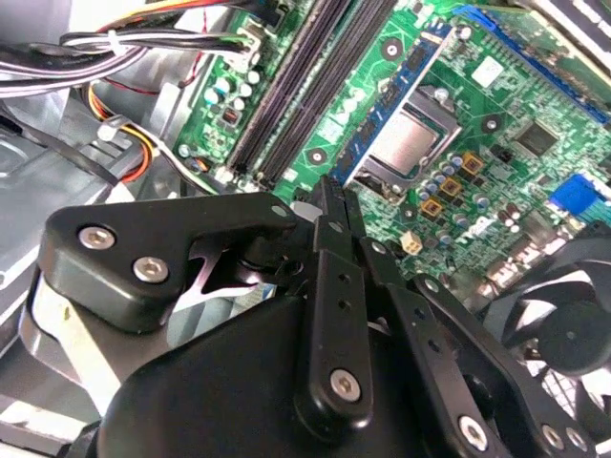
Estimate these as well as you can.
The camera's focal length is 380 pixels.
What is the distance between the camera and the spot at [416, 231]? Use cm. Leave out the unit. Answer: 26.9
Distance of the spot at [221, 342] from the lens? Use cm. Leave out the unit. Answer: 7.0
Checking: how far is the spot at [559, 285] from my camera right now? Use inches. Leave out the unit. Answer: 8.2
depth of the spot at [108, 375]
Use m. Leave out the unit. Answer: 0.066
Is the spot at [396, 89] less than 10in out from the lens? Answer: yep
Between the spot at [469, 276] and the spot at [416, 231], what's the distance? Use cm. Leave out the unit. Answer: 6.0
